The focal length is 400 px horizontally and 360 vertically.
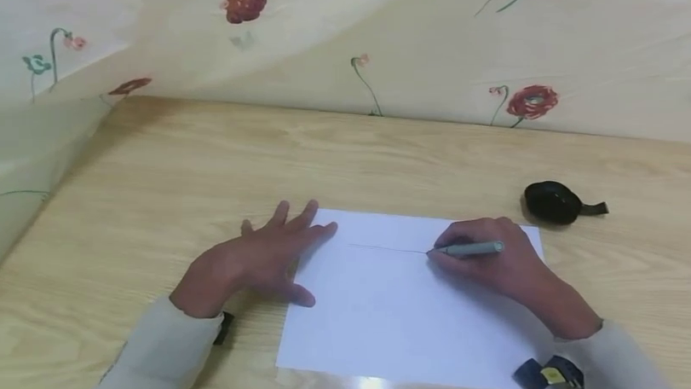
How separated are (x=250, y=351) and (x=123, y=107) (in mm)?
490

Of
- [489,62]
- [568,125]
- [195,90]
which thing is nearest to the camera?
[489,62]

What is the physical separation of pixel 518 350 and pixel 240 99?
575 mm

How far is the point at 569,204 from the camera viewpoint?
0.515 metres

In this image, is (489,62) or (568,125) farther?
(568,125)

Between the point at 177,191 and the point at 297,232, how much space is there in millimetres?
219

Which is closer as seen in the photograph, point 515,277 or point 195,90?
point 515,277

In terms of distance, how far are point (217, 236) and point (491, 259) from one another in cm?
33.6

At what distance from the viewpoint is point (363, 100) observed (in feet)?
2.114

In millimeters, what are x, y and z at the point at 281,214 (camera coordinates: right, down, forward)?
(-84, 29, 542)

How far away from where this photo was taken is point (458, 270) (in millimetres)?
447

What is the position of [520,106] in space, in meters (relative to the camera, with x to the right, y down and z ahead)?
(0.266, -0.147, 0.596)

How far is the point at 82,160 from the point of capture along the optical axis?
611mm

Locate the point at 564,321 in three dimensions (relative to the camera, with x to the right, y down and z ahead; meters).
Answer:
(0.193, 0.124, 0.357)

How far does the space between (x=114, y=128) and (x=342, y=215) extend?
0.405m

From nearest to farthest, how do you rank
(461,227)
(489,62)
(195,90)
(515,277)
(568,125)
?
(515,277), (461,227), (489,62), (568,125), (195,90)

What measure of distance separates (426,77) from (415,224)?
247mm

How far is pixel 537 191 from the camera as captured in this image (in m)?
0.523

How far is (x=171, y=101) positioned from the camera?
688 millimetres

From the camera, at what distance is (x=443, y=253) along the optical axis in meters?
0.459

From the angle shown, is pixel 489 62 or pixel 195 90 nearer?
pixel 489 62

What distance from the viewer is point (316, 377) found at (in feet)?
1.411

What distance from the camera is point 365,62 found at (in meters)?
0.586
